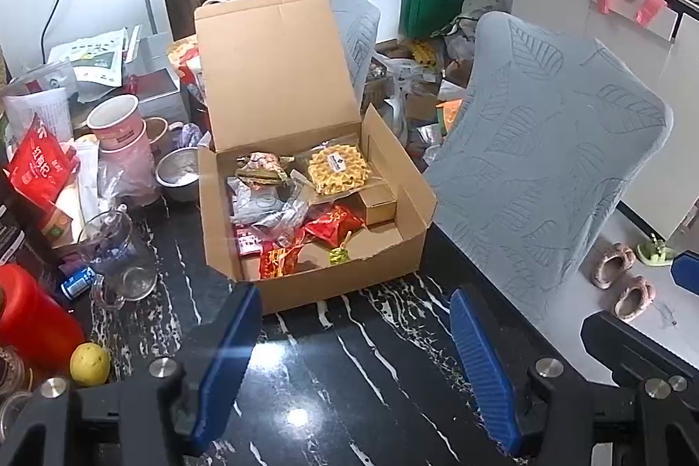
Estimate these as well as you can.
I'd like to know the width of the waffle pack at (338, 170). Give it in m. 0.085 m
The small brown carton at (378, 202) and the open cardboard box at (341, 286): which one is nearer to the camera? The open cardboard box
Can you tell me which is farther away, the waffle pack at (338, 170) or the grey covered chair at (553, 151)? The grey covered chair
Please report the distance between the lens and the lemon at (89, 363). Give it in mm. 360 mm
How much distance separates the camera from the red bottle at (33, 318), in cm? 32.2 cm
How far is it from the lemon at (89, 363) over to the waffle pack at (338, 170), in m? 0.425 m
